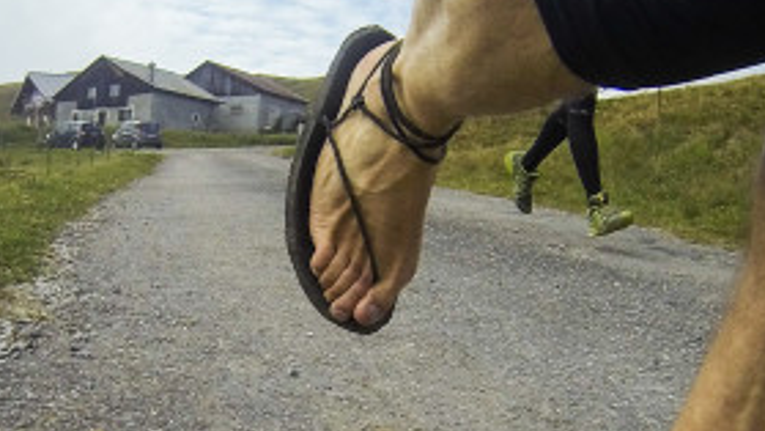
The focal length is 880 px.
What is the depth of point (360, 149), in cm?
67.8
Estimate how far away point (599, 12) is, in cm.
42.9
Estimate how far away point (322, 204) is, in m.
0.73
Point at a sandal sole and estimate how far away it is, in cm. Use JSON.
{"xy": [311, 168], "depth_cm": 73.9}
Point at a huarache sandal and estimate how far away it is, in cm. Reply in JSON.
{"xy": [327, 135], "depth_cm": 72.0}
